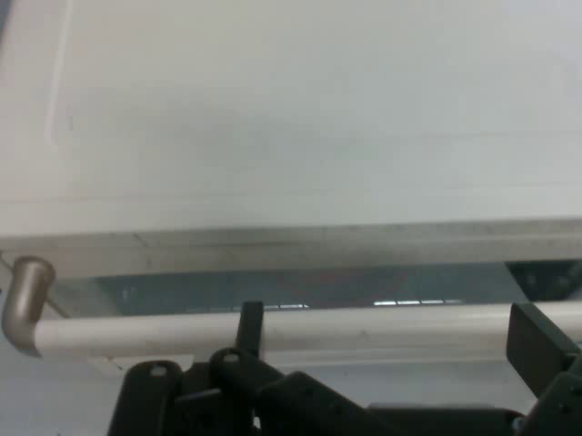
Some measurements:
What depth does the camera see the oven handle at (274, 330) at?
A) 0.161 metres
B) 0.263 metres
B
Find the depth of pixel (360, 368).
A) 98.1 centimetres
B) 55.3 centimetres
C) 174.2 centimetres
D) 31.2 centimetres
B
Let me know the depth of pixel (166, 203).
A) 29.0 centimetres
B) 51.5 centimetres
A
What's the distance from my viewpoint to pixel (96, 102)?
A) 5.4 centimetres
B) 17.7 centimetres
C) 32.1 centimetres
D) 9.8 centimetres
C
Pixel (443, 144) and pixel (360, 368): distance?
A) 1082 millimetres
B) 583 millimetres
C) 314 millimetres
C
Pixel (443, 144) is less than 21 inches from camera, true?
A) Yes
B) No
A
